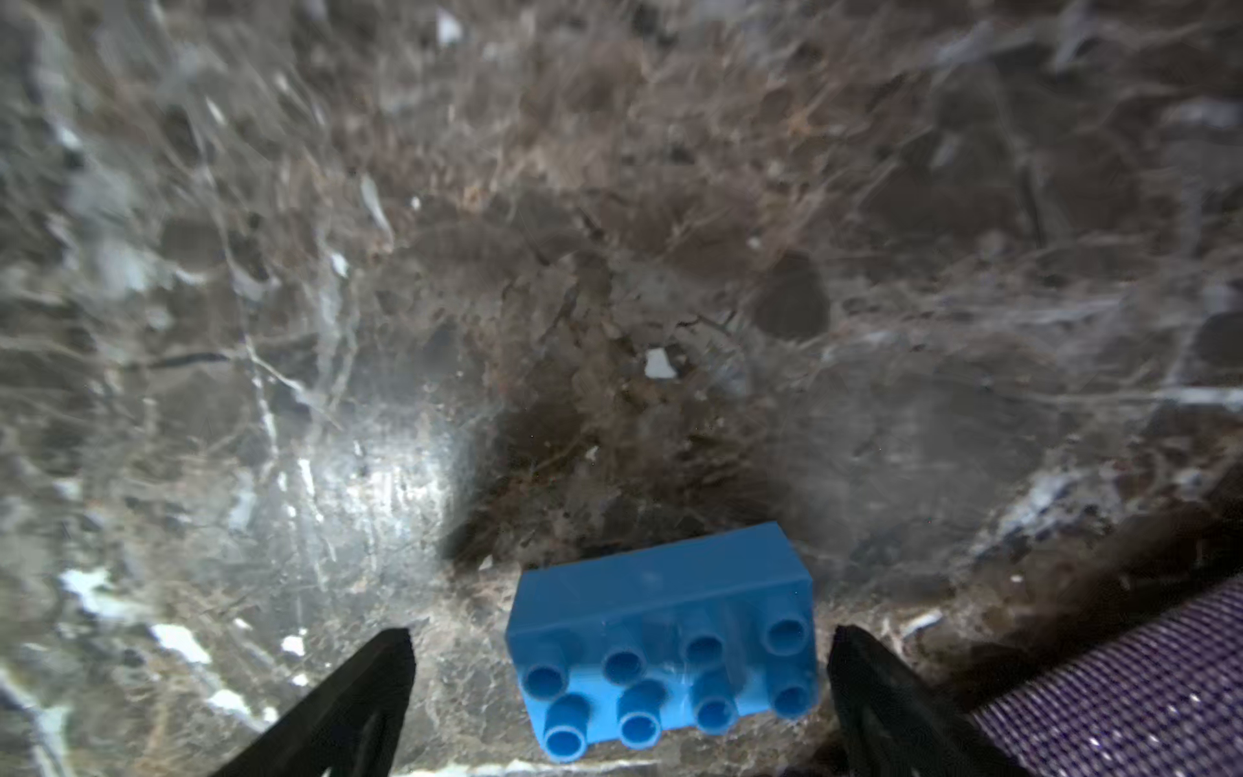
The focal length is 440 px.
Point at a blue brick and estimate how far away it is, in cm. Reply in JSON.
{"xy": [662, 638], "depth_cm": 9.0}
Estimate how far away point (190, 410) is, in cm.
9.5
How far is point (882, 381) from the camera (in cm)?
9.7
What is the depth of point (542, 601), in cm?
9.7
